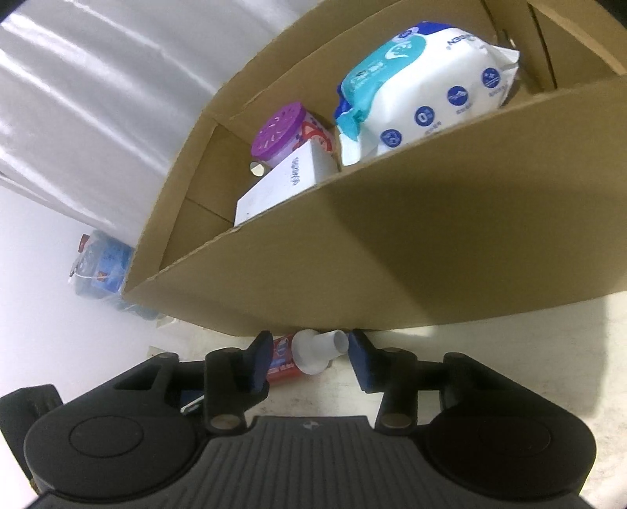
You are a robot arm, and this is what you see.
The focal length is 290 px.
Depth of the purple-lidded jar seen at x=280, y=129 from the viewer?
Roughly 26.5 cm from the viewpoint.
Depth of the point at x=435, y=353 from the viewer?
Roughly 13.9 cm from the viewpoint.
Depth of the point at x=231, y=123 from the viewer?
Roughly 31.4 cm from the viewpoint.
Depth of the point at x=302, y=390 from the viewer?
Roughly 18.9 cm from the viewpoint.
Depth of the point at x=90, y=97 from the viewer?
Roughly 38.7 cm from the viewpoint.
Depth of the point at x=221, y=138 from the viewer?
Roughly 30.1 cm from the viewpoint.
